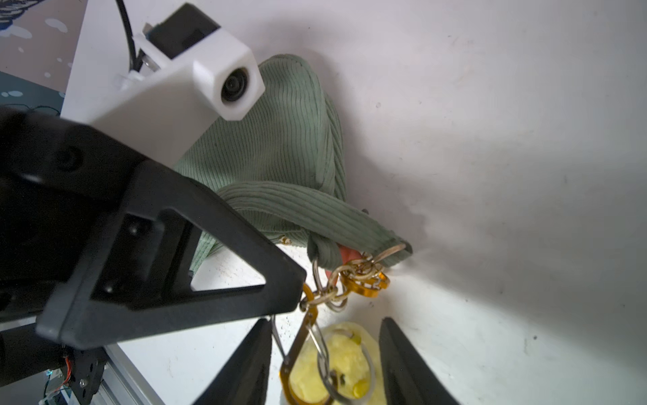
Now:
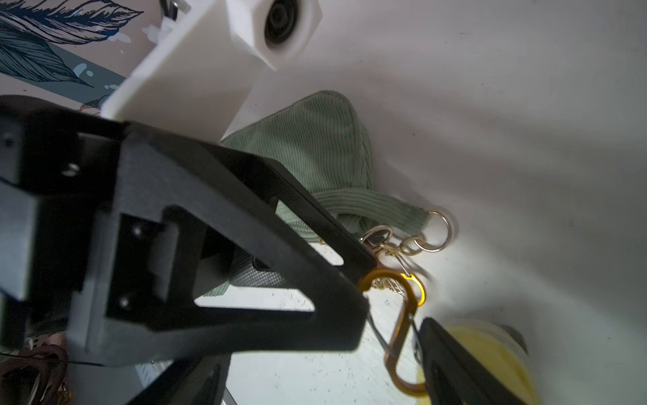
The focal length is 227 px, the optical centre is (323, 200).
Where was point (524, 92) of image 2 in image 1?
[496, 39]
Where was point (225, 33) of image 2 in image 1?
moved
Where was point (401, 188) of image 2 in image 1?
[371, 168]
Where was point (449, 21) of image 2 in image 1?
out of view
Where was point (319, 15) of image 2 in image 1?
moved
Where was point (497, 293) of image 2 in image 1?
[494, 273]
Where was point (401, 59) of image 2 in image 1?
[355, 17]
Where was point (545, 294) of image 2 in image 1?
[547, 266]
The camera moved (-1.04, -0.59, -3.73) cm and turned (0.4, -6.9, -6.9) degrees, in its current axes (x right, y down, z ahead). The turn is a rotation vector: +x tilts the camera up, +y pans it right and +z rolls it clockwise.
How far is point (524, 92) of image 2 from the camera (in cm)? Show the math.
Match in image 1: (496, 39)
Lens distortion: small, but non-square pixels can throw off triangulation
Estimated depth ~ 16.7 cm
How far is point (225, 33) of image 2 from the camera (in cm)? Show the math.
Match in image 1: it moved, so can't triangulate
Estimated depth ~ 8.0 cm
